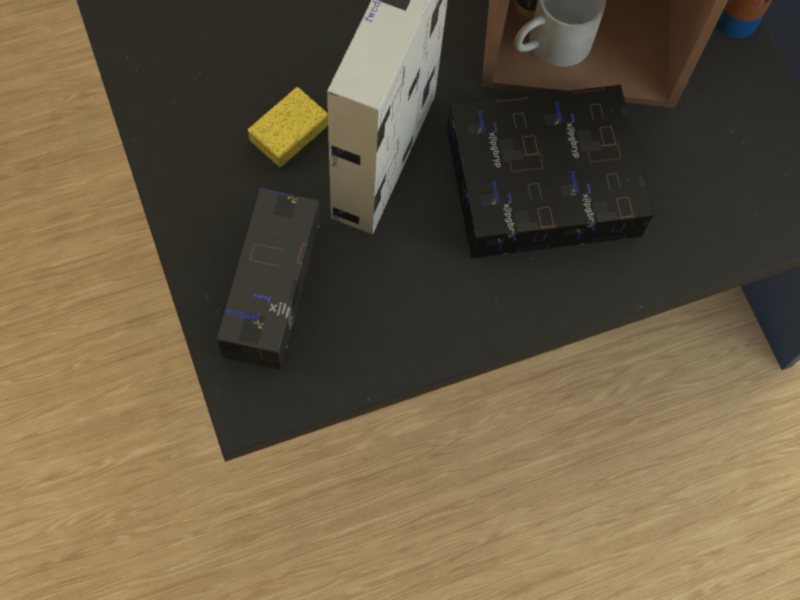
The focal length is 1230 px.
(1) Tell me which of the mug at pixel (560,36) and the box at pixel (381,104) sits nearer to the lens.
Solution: the box
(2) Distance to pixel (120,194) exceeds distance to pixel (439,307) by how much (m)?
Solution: 0.7 meters
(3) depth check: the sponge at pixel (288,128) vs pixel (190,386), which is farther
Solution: pixel (190,386)
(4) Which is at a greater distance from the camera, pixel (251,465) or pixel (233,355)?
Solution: pixel (251,465)
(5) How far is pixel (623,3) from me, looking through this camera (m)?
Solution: 1.6 meters
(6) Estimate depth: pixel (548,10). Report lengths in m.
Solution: 1.6 meters
